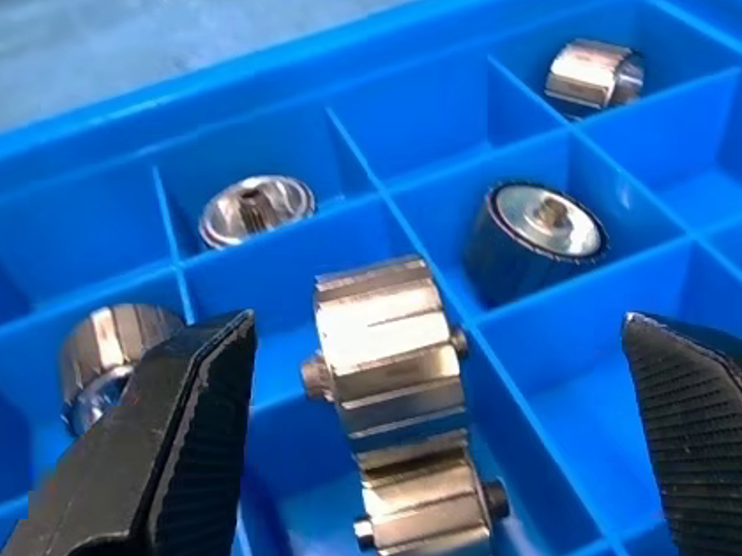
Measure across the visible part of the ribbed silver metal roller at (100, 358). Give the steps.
Actual size ≈ 2.8 cm
Edge pixels: (64, 401), (147, 305)
Size in the image = √((147 - 64)² + (401 - 305)²) = 127 px
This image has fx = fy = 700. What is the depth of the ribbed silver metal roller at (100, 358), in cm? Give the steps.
Distance from the camera = focal length · actual size / size in the image = 700 · 2.8 / 127 = 15.4 cm
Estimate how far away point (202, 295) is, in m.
0.175
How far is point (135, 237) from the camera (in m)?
0.210
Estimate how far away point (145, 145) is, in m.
0.200
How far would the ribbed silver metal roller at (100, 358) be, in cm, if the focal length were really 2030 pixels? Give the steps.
Distance from the camera = focal length · actual size / size in the image = 2030 · 2.8 / 127 = 44.8 cm
